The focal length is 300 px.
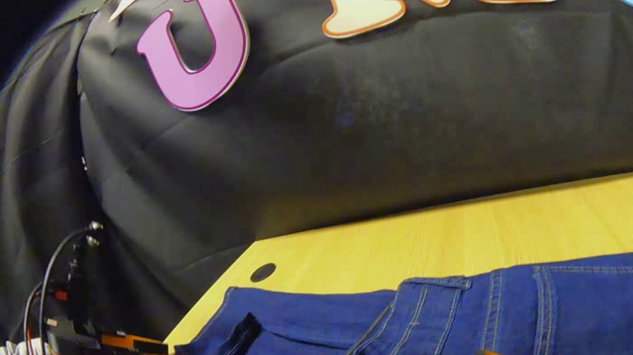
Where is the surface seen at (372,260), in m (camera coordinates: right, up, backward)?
(0.080, -0.139, -0.405)

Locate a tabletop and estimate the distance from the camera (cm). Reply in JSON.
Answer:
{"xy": [262, 272], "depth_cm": 51.8}

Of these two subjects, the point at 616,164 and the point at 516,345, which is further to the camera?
the point at 616,164

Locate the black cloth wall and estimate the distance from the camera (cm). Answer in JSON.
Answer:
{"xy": [398, 119], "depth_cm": 41.2}

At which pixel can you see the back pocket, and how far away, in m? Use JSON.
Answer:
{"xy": [615, 318], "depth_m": 0.094}

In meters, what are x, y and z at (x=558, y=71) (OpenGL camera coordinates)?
(0.312, 0.199, -0.280)

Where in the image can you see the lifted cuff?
[222,350]

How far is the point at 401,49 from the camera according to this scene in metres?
0.360

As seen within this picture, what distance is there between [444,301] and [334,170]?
323 millimetres

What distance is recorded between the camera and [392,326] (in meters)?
0.216

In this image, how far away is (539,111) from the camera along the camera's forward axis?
318mm

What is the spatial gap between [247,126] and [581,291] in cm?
54.0

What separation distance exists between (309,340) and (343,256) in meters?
0.207

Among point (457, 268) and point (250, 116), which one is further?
point (250, 116)

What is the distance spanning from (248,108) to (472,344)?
497 mm

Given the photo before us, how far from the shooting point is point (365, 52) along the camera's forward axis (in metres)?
0.378

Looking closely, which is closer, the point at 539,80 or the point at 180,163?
the point at 539,80

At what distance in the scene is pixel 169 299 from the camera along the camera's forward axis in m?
0.888

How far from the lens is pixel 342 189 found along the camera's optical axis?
511mm

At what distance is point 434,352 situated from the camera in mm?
168

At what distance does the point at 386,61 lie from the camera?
0.377 metres
